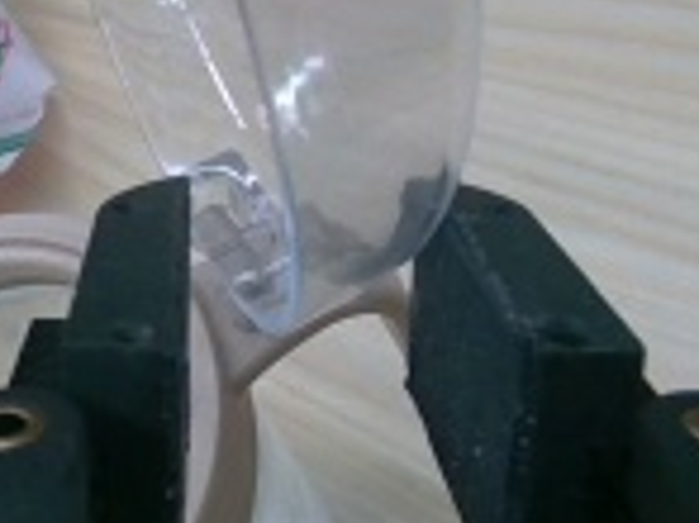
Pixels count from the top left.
depth reading for the spot at pixel (477,145):
27 cm.
less depth (the spot at pixel (473,435) vs the spot at pixel (596,49)):
The spot at pixel (473,435).
more distant of the spot at pixel (668,468) / the spot at pixel (26,301):
The spot at pixel (26,301).
distance from camera to the spot at pixel (83,454):
7 cm.
straight-line distance the spot at pixel (473,435) to the spot at pixel (668,468):
2 cm.
camera depth of the spot at pixel (501,354):
8 cm.
